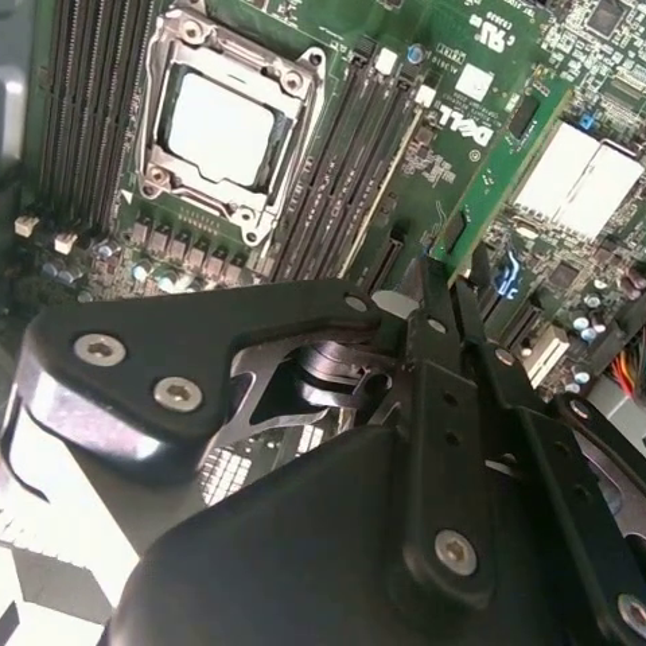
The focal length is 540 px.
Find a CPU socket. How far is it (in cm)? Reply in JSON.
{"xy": [233, 108], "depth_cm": 23.9}
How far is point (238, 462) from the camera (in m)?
0.308
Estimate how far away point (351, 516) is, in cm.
7.3
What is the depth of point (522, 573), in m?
0.075
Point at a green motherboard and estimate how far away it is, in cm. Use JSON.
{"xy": [446, 120], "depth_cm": 24.2}
